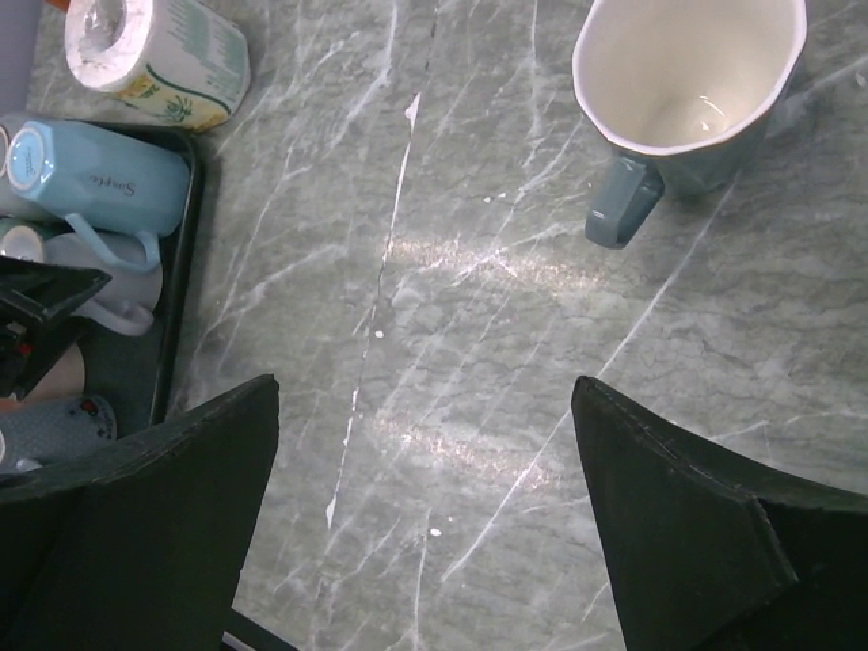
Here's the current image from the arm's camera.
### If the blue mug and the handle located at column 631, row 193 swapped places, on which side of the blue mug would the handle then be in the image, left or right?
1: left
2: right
1

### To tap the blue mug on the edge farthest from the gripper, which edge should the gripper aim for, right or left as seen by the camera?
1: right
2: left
2

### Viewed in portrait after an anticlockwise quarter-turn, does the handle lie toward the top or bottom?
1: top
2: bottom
1

